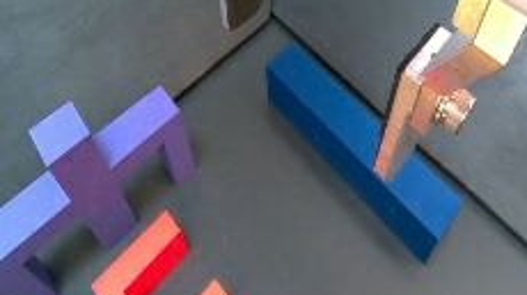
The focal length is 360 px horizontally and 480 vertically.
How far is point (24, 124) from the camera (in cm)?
31.1
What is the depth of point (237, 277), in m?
0.298
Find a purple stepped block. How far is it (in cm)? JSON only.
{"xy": [85, 172], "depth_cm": 25.2}
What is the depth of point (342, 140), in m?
0.317
